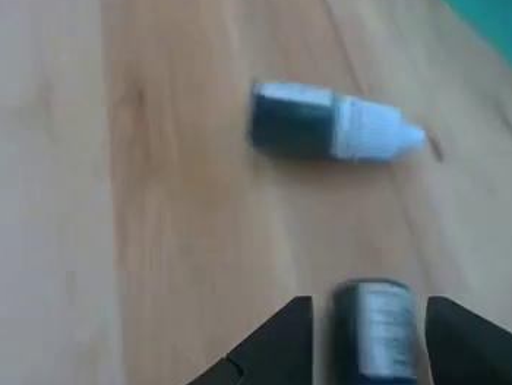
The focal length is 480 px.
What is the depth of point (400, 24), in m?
0.174
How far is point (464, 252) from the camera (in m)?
0.134
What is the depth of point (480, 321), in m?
0.090
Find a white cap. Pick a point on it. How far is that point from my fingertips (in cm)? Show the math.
Where the fingertips would meet: at (371, 313), depth ~ 10.9 cm
White cap: at (373, 133), depth ~ 13.1 cm
Ahead = object depth - fingertip depth = 13.1 - 10.9 = 2.2 cm
Right of the fingertips ~ 0.3 cm
Down from the fingertips ~ -4.6 cm
Straight-line distance = sqrt(ahead**2 + right**2 + down**2) = sqrt(2.2**2 + 0.3**2 + (-4.6)**2) = 5.1 cm
